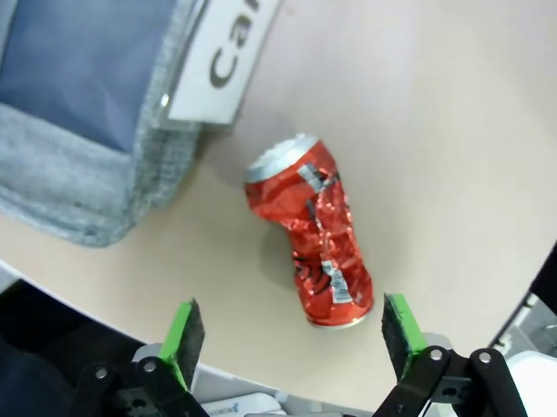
[request] From where the camera sits, does pixel column 117, row 253 lie nearer than pixel column 363, row 107? Write 1 for yes and 0 for no.
[reply] 0
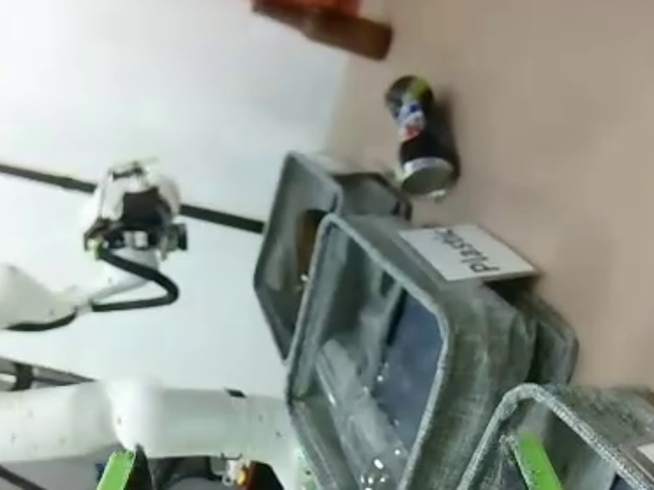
[request] From where the camera sits, does pixel column 198, row 371 lie nearer than pixel column 462, row 378? Write 1 for yes and 0 for no.
[reply] 0
